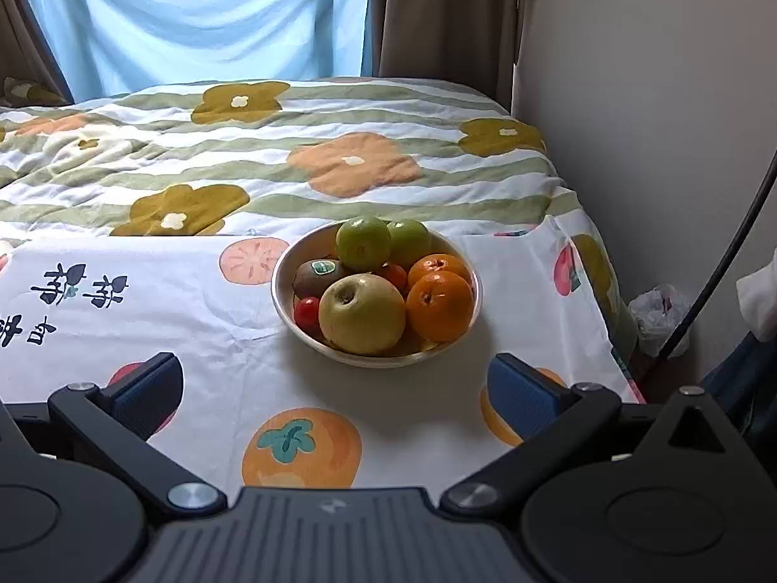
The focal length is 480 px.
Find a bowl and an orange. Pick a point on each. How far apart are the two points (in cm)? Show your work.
Bowl: pixel (316, 245), depth ≈ 49.6 cm
Orange: pixel (440, 303), depth ≈ 36.5 cm
Offset in the image plane ≈ 11.0 cm
Depth offset = 49.6 - 36.5 = 13.1 cm
Straight-line distance = √(offset in the image plane² + depth offset²) = √(11.0² + 13.1²) = 17.1 cm
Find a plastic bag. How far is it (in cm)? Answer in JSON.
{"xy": [660, 308], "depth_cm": 77.1}
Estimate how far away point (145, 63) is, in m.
1.59
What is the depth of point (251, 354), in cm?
41.4
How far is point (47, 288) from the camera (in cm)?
47.5
